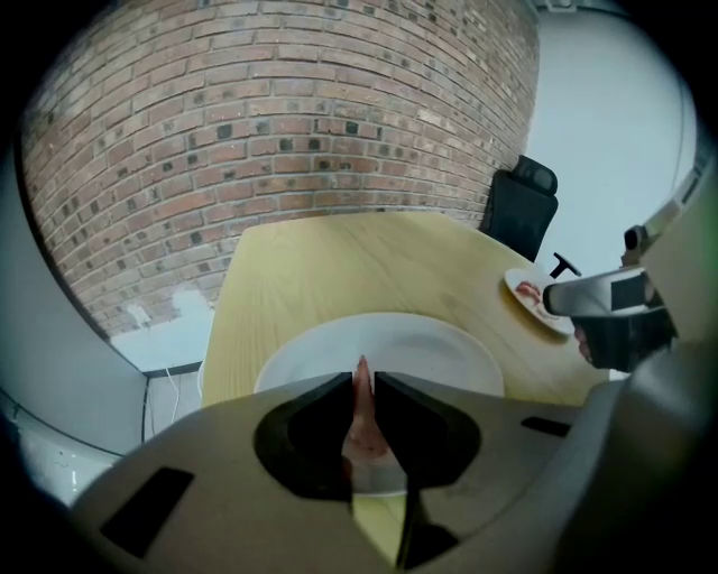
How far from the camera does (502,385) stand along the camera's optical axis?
0.099m

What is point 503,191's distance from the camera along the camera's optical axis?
77.8 cm

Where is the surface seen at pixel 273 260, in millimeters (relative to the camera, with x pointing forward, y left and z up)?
(240, 137, 44)

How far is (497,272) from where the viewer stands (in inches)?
10.15

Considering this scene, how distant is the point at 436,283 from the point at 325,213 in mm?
515

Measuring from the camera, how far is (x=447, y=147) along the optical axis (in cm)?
57.7

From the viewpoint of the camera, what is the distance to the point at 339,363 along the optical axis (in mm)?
129

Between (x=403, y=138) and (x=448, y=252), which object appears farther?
(x=403, y=138)

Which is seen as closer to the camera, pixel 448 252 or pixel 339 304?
pixel 339 304

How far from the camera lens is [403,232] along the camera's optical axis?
35.4 centimetres

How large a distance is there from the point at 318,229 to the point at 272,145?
34.4 cm

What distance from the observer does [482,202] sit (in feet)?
2.948

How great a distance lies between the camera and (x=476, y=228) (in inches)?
40.71

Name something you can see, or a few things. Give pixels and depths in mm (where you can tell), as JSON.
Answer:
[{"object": "black office chair", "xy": [517, 209]}, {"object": "large white plate", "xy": [433, 338], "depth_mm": 141}, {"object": "pink shrimp", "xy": [362, 406]}, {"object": "brick wall", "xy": [279, 123]}]

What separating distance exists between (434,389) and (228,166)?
653 millimetres

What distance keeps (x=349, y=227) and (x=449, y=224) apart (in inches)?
11.77

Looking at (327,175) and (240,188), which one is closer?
(240,188)

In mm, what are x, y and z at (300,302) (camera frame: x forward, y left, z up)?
(179, 69, -14)
